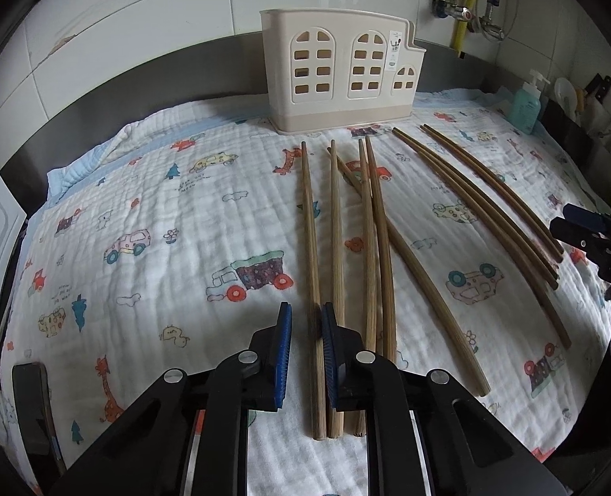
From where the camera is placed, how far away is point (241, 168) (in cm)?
21.0

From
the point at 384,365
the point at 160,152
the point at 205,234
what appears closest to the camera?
the point at 384,365

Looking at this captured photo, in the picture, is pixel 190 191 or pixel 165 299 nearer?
pixel 165 299

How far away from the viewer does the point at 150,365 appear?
4.36 inches

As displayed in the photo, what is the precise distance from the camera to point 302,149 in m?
0.221

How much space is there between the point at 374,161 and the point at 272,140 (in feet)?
0.360

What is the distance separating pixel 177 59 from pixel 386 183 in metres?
0.308

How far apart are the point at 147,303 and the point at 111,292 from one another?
4.1cm

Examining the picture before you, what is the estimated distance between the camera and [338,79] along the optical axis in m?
0.206

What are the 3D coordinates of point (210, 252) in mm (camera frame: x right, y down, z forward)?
(-65, 3, 157)

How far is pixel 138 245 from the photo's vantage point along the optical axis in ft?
0.533

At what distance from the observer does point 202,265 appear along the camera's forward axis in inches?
5.97

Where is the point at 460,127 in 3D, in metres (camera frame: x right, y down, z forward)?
(0.234, -0.183, 0.281)

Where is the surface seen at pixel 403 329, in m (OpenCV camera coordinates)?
(0.056, 0.047, 0.126)

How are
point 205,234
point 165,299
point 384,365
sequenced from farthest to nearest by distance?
point 205,234
point 165,299
point 384,365

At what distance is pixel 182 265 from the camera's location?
0.151 metres

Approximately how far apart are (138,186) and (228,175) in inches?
4.16

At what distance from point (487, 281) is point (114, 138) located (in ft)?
1.461

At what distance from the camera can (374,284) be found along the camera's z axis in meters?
0.139

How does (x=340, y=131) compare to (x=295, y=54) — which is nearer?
(x=295, y=54)

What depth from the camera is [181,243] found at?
0.532 ft

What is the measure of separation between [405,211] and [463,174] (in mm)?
91

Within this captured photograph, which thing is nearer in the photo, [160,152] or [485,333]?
[485,333]
